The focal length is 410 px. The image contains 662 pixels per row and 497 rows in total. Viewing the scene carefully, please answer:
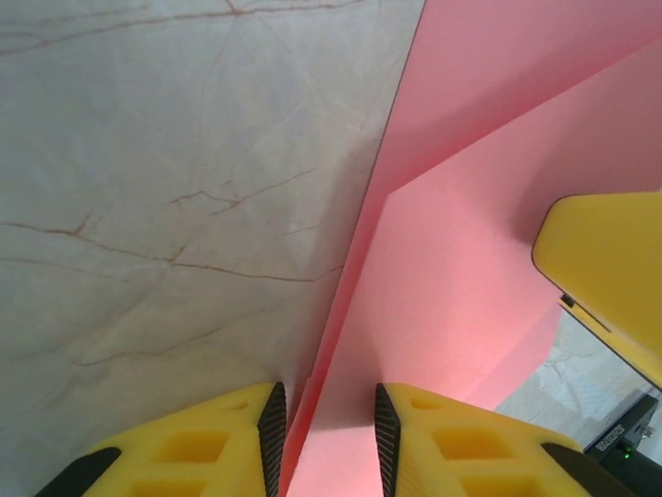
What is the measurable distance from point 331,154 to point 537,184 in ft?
0.16

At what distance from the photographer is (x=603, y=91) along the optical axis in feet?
0.30

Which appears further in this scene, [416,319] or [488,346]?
[488,346]

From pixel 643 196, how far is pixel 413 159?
4.1 centimetres

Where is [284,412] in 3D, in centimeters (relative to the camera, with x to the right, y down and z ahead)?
(-0.9, 3.8, 9.4)

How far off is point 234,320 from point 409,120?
5.4 cm

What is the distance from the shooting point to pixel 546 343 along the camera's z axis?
0.14m

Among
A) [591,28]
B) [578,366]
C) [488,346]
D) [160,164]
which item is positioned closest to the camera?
[160,164]

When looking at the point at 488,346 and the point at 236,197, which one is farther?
the point at 488,346

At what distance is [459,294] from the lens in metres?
0.10

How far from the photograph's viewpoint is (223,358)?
3.17 inches

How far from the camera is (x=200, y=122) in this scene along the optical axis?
6.2cm

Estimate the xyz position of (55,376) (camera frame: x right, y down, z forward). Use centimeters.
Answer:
(-4.2, 2.0, 6.3)

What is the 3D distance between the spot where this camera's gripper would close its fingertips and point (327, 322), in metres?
0.02

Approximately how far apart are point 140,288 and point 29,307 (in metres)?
0.01

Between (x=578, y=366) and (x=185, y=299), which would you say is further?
(x=578, y=366)

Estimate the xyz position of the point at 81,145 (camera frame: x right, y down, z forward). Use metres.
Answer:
(-0.033, -0.014, 0.054)

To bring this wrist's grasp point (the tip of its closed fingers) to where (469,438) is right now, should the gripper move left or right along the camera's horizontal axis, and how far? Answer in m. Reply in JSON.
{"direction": "right", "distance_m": 0.025}

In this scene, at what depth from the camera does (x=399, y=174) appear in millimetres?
86

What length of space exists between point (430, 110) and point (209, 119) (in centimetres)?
4.7

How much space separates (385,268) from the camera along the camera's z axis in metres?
0.09

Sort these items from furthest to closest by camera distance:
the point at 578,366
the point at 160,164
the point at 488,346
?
the point at 578,366 → the point at 488,346 → the point at 160,164

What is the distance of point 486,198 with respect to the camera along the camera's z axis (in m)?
0.09

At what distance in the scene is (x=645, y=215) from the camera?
0.214 feet

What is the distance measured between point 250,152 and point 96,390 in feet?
0.16

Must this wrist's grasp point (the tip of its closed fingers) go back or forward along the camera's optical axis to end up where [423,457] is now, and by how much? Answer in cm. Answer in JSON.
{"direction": "back", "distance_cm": 3.2}

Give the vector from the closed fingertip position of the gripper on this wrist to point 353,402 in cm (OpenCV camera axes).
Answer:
(0.6, 0.3, 0.8)
